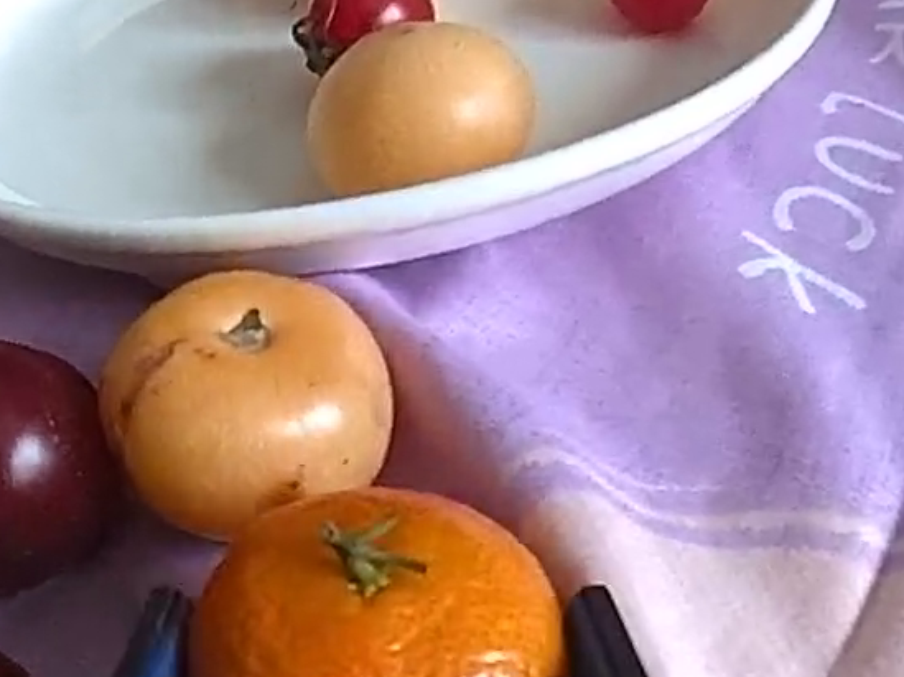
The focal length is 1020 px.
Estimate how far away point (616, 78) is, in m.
0.24
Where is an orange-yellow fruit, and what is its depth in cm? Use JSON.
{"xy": [372, 643], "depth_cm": 9.7}
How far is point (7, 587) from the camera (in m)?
0.15
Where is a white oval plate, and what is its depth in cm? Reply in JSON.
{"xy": [99, 93], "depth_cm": 26.7}
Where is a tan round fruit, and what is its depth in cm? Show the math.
Pixel: (419, 99)
Edges: (308, 121), (532, 82)
Size in pixels = sqrt((532 - 308)^2 + (121 - 82)^2) = 227 px
Physical size ≈ 4.6 cm
Distance from the camera = focal length * physical size / size in pixels = 1020 * 4.6 / 227 = 20.7 cm
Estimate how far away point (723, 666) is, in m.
0.14
